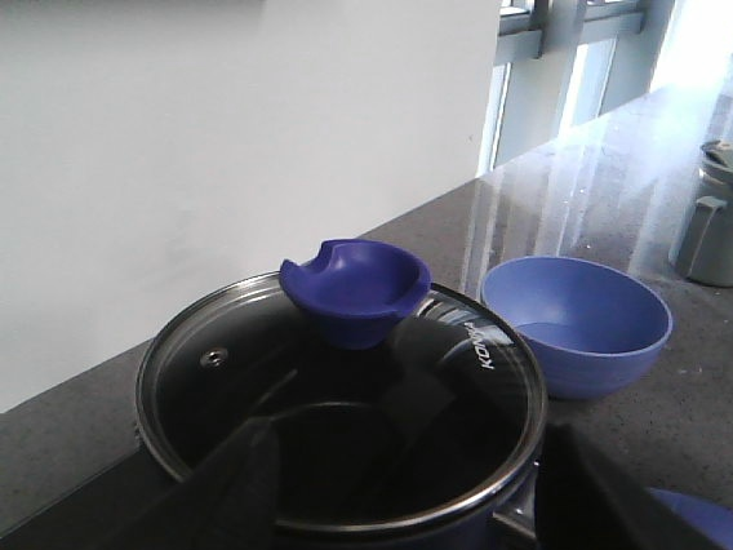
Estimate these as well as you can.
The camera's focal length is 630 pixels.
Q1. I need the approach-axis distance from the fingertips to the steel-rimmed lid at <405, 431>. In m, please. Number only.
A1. 0.108

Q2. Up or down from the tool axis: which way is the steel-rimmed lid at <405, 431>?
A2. down

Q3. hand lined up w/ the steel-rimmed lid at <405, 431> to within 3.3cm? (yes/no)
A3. no

